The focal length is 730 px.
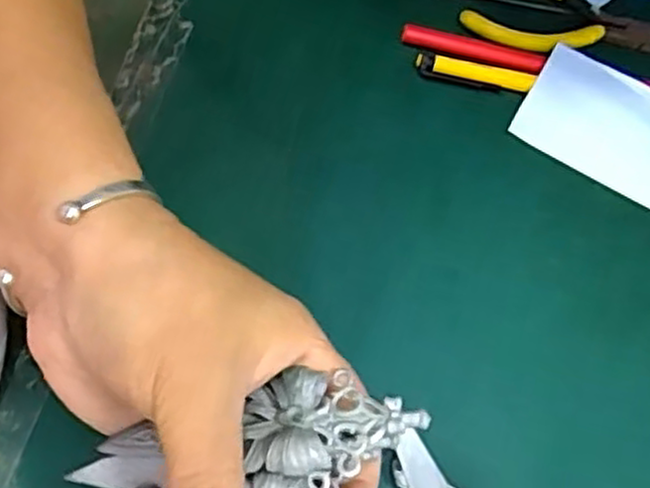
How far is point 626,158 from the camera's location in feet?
1.160

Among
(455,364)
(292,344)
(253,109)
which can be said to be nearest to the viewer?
(292,344)

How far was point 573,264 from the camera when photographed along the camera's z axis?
13.35 inches

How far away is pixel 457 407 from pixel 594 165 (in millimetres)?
132

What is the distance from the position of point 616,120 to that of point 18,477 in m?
0.304

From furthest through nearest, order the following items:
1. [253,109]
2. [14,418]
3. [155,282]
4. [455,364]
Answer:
[253,109], [455,364], [14,418], [155,282]

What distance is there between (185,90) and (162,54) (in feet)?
0.069

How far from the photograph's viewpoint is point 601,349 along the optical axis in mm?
328

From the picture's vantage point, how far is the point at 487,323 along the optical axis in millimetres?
325

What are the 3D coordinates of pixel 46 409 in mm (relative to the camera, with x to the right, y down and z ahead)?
(-112, 66, 290)

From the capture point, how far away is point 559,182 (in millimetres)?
352

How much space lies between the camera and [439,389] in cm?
31.6

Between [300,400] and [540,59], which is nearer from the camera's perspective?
[300,400]

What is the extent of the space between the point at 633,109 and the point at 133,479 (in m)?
0.277

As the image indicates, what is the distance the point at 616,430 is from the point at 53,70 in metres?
0.260

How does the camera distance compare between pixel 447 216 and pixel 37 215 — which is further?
pixel 447 216

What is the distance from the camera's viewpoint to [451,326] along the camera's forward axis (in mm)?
323

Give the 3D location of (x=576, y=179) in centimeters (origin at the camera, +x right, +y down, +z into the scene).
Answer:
(11.5, -3.1, 35.4)

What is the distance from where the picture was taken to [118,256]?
0.662 ft

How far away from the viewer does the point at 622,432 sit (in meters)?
0.319

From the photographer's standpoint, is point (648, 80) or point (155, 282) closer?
point (155, 282)

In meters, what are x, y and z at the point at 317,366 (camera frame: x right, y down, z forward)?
(-0.003, 0.036, 0.225)

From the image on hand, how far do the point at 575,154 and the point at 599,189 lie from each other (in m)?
0.020
